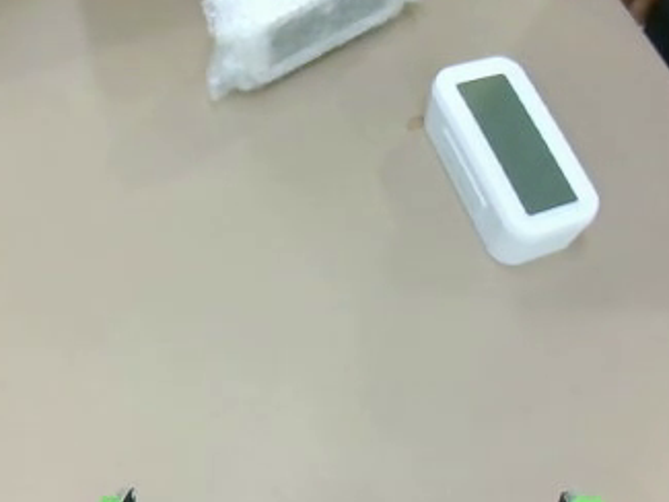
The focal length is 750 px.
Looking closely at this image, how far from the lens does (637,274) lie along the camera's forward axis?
19.64 inches

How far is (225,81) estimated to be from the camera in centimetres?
51.4

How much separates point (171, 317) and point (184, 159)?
0.383ft

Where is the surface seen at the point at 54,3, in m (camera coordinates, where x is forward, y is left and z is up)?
(0.566, 0.228, 0.208)

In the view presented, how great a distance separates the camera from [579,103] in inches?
22.02

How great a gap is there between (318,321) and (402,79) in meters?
0.205

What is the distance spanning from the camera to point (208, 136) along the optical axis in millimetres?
517

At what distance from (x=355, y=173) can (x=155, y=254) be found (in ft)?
0.479

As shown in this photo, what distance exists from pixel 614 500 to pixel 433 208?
0.745 feet

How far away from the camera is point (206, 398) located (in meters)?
0.438

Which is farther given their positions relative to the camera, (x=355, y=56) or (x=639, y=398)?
(x=355, y=56)

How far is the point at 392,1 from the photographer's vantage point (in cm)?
54.4

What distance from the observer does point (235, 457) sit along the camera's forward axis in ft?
1.391

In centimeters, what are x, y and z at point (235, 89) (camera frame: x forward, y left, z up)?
(53.6, 7.1, 11.9)

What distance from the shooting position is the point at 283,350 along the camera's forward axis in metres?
0.454

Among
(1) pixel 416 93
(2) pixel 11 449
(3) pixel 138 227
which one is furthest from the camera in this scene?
(1) pixel 416 93

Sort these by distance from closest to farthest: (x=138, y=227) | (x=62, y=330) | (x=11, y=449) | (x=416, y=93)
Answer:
1. (x=11, y=449)
2. (x=62, y=330)
3. (x=138, y=227)
4. (x=416, y=93)

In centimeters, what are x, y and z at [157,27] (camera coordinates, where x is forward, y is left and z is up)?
(55.9, 13.7, 17.6)

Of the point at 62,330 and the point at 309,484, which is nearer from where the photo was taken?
the point at 309,484

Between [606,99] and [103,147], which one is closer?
[103,147]

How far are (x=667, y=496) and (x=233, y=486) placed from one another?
27.6 cm

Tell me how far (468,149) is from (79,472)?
1.038 feet

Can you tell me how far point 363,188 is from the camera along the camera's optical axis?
1.668 feet
